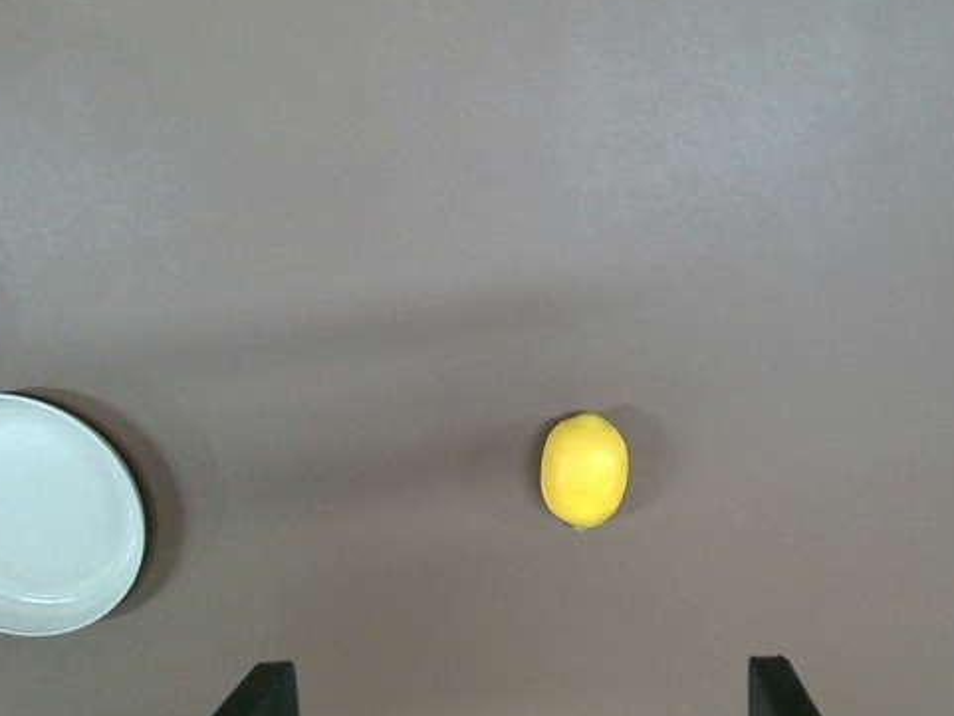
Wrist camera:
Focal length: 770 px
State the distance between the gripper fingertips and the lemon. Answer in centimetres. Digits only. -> 37.5
